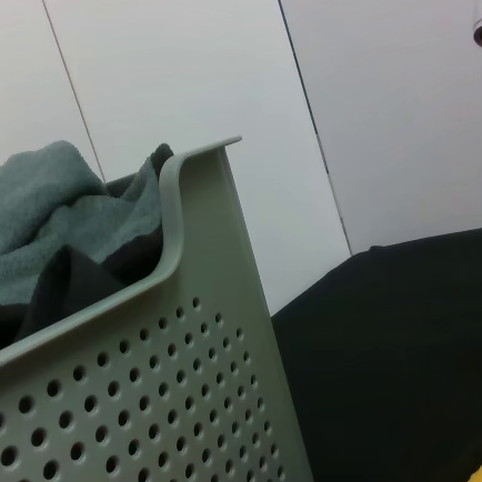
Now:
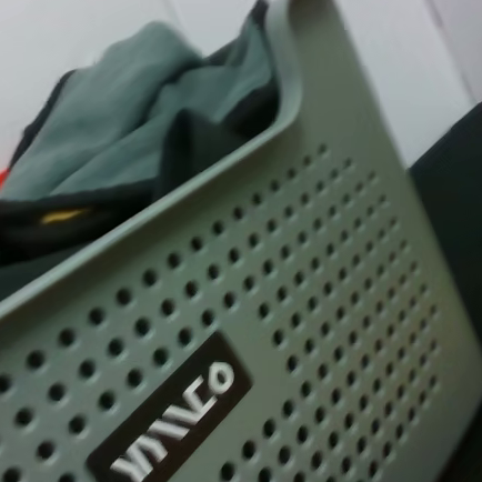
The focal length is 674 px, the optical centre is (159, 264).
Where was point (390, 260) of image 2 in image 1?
[245, 418]
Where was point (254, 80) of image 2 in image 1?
[143, 224]
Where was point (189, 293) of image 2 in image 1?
[35, 441]
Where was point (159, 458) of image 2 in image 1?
out of view
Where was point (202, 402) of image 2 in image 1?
out of view
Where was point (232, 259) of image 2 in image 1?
[88, 407]
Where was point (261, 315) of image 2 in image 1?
[108, 470]
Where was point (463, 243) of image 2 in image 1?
[325, 390]
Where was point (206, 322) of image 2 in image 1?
[47, 474]
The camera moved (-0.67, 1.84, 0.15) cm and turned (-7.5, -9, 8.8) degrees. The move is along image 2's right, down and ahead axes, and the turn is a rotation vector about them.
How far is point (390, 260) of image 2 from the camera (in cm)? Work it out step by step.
Same point in image 1: (245, 418)
Lens distortion: small
Corrected for the turn = (245, 418) rotated by (7.5, 9, -8.8) degrees = (369, 308)
Disparity in y = 308 - 260 = 48 px
Pixels from centre = 308 - 264 = 44 px
Depth = (focal length × move down - pixels from centre × move ahead) / disparity = (674 × 1.84 - 44 × 0.15) / 48 = (1240.16 - 6.6) / 48 = 1233.56 / 48 = 25.7 cm
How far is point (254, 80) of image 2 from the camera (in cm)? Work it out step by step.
Same point in image 1: (143, 224)
Lens distortion: small
Corrected for the turn = (143, 224) rotated by (7.5, 9, -8.8) degrees = (237, 128)
Disparity in y = 128 - 80 = 48 px
Pixels from centre = 128 - 264 = -136 px
Depth = (focal length × move down - pixels from centre × move ahead) / disparity = (674 × 1.84 - (-136) × 0.15) / 48 = (1240.16 - (-20.4)) / 48 = 1260.56 / 48 = 26.3 cm
